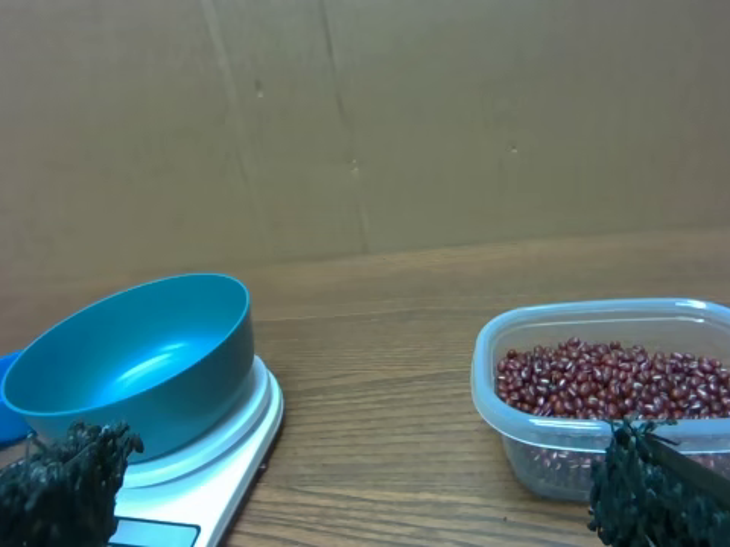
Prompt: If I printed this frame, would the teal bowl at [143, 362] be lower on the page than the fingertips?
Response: No.

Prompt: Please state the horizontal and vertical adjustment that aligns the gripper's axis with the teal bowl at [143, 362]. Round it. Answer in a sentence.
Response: Move 19 cm left and 17 cm down.

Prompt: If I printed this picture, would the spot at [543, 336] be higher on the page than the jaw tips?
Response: Yes.

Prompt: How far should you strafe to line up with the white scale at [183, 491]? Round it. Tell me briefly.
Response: Roughly 12 cm left.

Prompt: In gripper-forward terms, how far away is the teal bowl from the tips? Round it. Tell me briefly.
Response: Approximately 27 cm.

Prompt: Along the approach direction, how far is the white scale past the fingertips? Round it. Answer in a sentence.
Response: That'd be 15 cm.

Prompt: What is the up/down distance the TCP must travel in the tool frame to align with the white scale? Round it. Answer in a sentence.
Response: Go 18 cm down.

